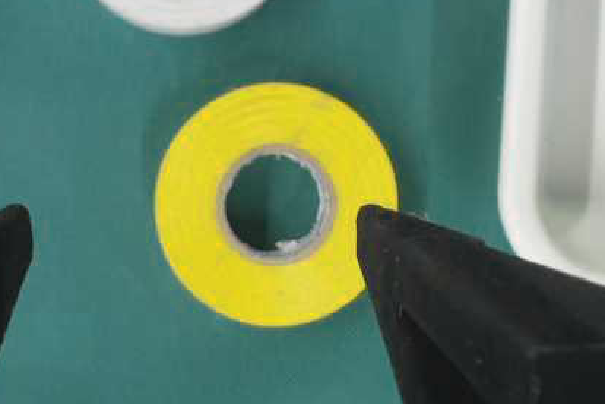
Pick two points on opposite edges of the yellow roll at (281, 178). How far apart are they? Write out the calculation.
Real size: about 7.2 cm
Edges: (225, 314), (318, 91)
Size in the image = sqrt((318 - 225)^2 + (314 - 91)^2) = 242 px
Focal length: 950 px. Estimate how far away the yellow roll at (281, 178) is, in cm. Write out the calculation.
Distance from the camera = focal length * real size / size in the image = 950 * 7.2 / 242 = 28.3 cm
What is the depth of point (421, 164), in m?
0.298
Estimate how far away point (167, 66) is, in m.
0.293
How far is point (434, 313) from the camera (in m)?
0.112
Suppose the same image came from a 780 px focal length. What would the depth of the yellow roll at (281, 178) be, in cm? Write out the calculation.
Distance from the camera = focal length * real size / size in the image = 780 * 7.2 / 242 = 23.2 cm
